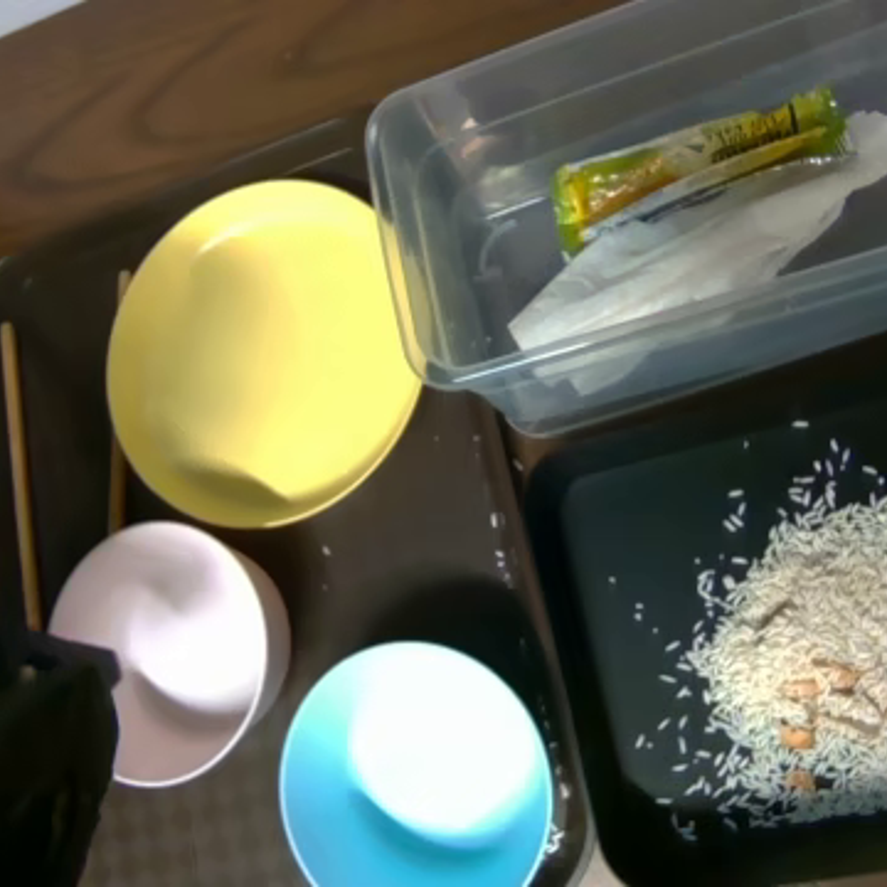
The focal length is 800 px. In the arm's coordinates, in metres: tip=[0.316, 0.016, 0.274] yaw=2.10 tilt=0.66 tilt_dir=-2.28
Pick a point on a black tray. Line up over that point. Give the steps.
Black tray: at (629, 506)
Spot straight below the gripper: (655, 634)
Error right in the image ≈ -0.010 m
Error up in the image ≈ 0.058 m
Image right, in the arm's axes = (cos(yaw), sin(yaw)) = (cos(2.10), sin(2.10)) = (-0.505, 0.863)
Image up, in the arm's axes = (-sin(yaw), cos(yaw)) = (-0.863, -0.505)
Move = error right × image right + error up × image up = -0.010 × (-0.505, 0.863) + 0.058 × (-0.863, -0.505) = (-0.045, -0.038) m
New position = tip + move = (0.316, 0.016) + (-0.045, -0.038) = (0.271, -0.022) m
Distance to move = √((-0.045)² + (-0.038)²) = 0.059 m
Lined up already (within 0.02 m)? 0.059 ≥ 0.02, so no
